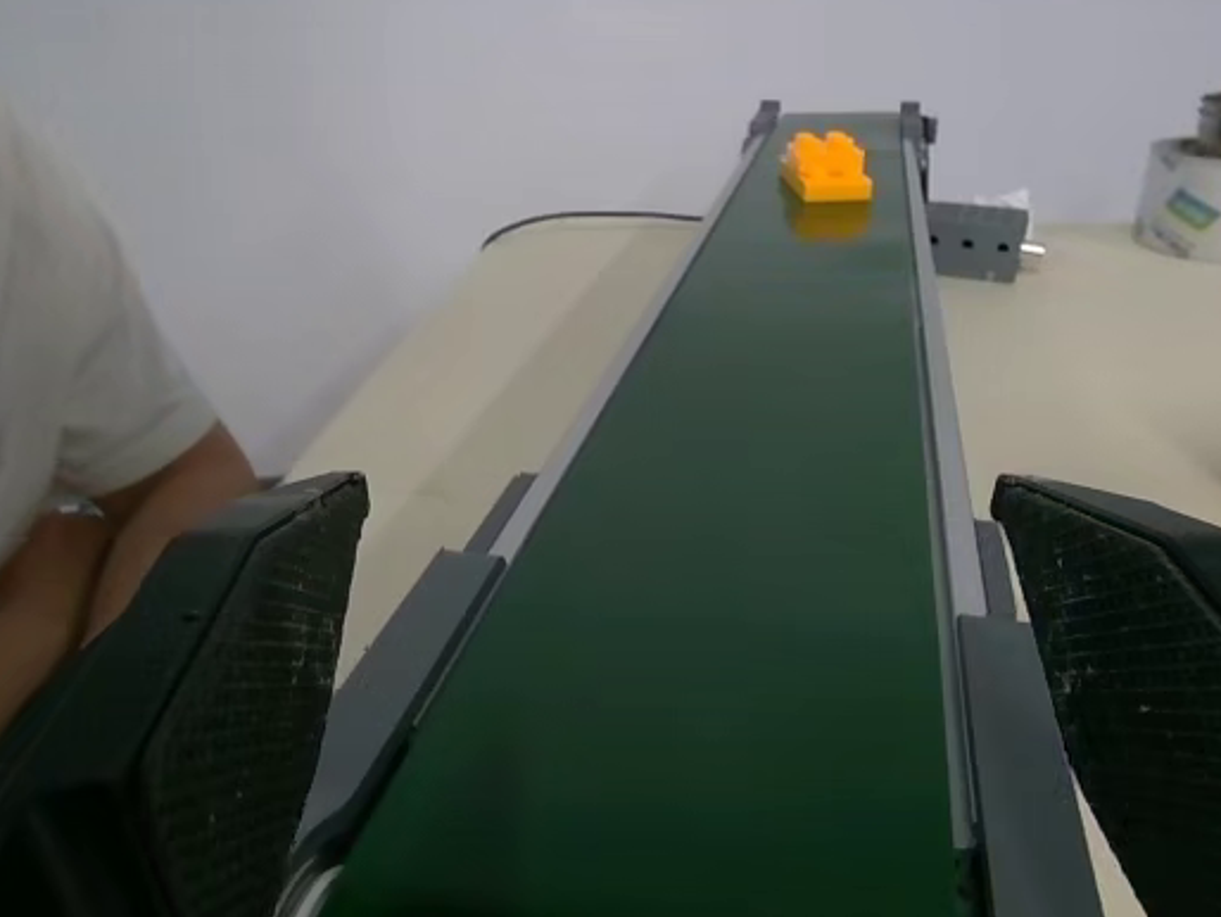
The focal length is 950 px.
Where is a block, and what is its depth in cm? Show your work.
Location: (827, 162)
Opposite edges: (782, 169), (865, 165)
Size in pixels = sqrt((865 - 782)^2 + (169 - 165)^2) = 83 px
True size: about 4.0 cm
Distance = focal length * true size / size in pixels = 950 * 4.0 / 83 = 45.8 cm
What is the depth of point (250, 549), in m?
0.076
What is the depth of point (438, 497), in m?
0.375
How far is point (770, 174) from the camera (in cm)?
49.9
